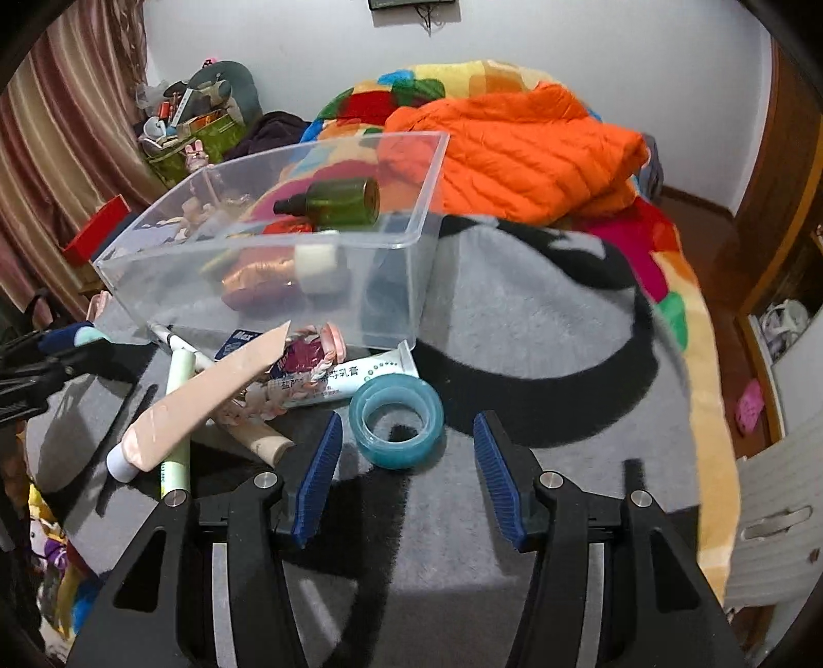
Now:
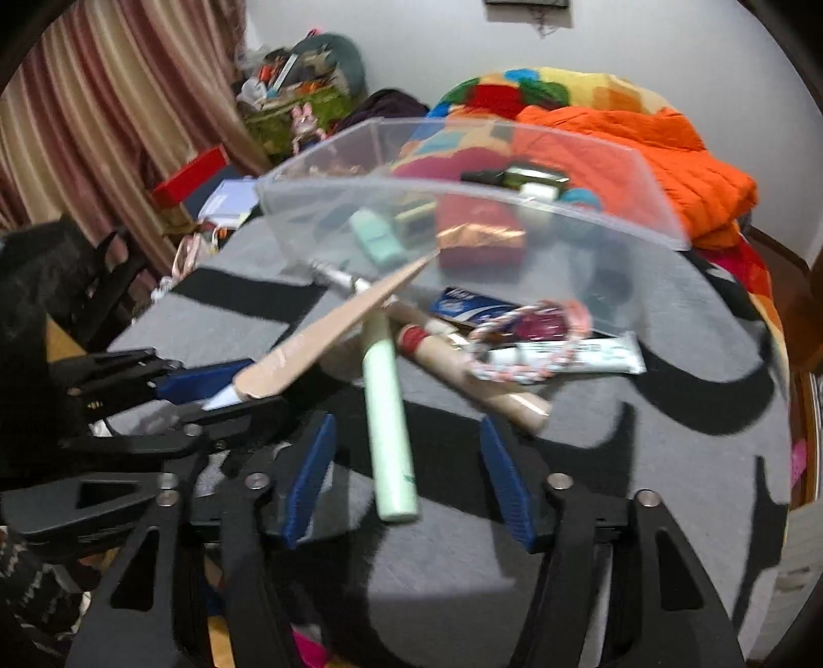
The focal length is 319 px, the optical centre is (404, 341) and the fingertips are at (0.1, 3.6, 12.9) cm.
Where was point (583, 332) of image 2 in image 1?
[334, 357]
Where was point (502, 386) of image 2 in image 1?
[249, 429]
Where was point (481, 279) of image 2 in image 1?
[268, 314]
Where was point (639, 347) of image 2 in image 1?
[413, 358]
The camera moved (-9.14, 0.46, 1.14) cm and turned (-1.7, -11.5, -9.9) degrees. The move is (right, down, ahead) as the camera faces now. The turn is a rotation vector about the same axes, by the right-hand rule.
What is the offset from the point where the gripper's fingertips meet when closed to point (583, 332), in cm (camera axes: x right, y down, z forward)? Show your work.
In image 1: (334, 357)
Lens distortion: too large to triangulate
Depth by eye ≈ 14.0 cm
Right of the camera ≈ 8.9 cm
Down from the camera ≈ -0.4 cm
Offset = (right, down, depth) - fingertips = (8.9, -0.4, 14.0) - (0.1, 3.6, 12.9) = (8.8, -4.0, 1.1) cm
Between the fingers? no
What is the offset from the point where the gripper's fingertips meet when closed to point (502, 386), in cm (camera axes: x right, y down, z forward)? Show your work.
In image 1: (249, 429)
Lens distortion: too large to triangulate
Depth by eye ≈ 12.8 cm
Right of the camera ≈ 4.1 cm
Down from the camera ≈ 1.9 cm
Offset = (right, down, depth) - fingertips = (4.1, 1.9, 12.8) - (0.1, 3.6, 12.9) = (4.0, -1.7, -0.1) cm
Between the fingers? maybe
